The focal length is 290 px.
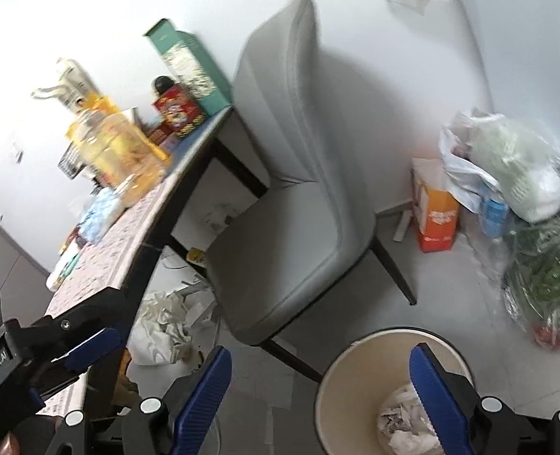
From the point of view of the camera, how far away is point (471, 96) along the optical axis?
2.345 feet

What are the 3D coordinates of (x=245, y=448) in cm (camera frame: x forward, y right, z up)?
(81.3, -15.2, -77.1)

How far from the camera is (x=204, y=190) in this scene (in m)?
1.124

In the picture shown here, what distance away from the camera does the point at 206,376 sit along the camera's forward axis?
0.088m

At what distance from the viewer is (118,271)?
0.329m

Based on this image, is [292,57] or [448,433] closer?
[448,433]

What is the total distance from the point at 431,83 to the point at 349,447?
3.135 feet

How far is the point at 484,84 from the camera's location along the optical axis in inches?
26.55

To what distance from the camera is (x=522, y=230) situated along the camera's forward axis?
0.493m

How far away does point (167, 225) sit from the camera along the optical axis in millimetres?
411

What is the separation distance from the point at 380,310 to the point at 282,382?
436 millimetres

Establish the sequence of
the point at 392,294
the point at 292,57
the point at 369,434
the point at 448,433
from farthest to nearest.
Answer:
the point at 392,294
the point at 369,434
the point at 292,57
the point at 448,433

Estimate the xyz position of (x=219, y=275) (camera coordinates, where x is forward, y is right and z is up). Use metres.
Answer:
(0.757, -0.164, -0.125)

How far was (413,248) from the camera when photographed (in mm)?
981

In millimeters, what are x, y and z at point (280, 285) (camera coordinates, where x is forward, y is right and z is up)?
(597, -1, -119)

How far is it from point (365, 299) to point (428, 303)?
0.745 ft

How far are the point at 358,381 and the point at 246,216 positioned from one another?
0.582 metres

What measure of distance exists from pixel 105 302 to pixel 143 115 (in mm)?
961

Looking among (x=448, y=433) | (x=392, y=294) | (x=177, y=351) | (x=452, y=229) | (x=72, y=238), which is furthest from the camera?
(x=177, y=351)

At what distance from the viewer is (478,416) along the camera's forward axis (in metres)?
0.054

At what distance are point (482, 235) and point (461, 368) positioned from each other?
20.59 inches

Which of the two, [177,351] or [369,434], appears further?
[177,351]
